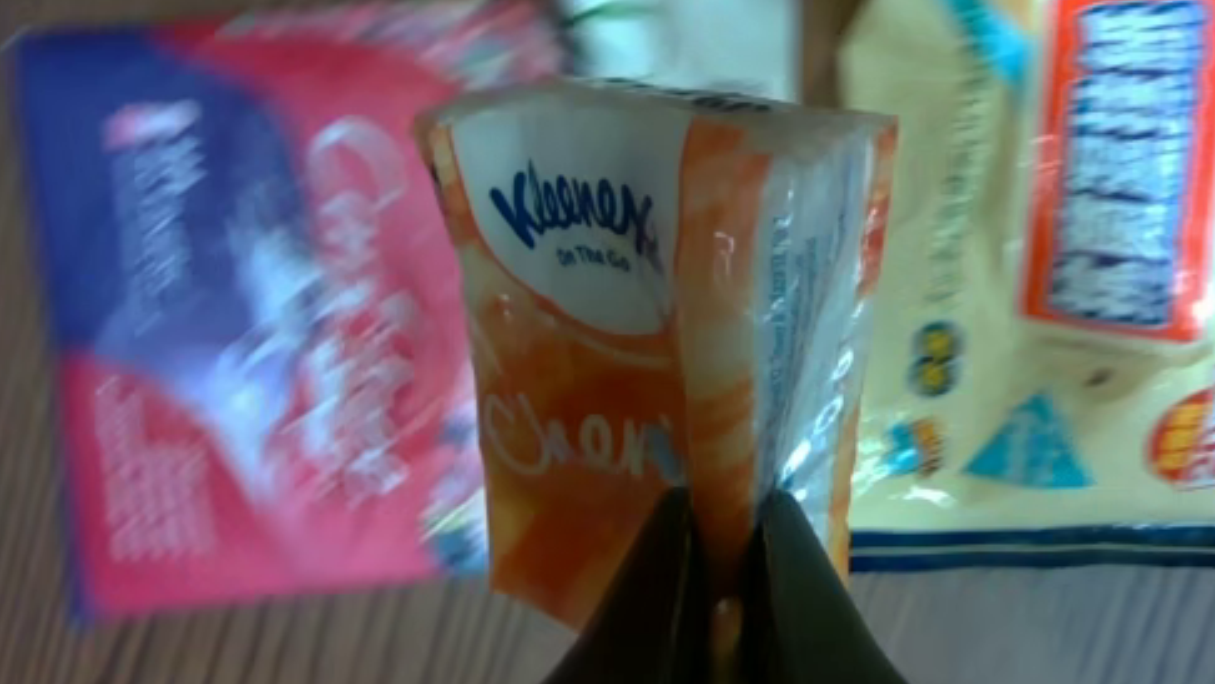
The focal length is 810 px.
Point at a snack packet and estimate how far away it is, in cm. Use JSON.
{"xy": [248, 268], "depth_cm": 17.2}
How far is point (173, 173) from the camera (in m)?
0.171
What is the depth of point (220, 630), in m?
0.229
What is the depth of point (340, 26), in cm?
17.5
